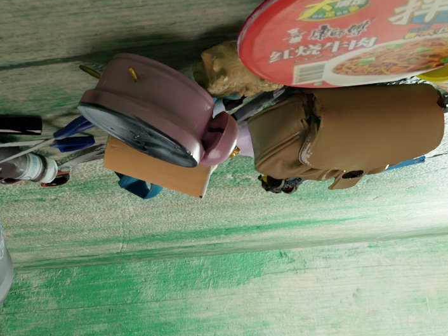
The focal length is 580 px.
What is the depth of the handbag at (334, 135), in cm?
65.5
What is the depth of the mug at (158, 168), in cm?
68.2
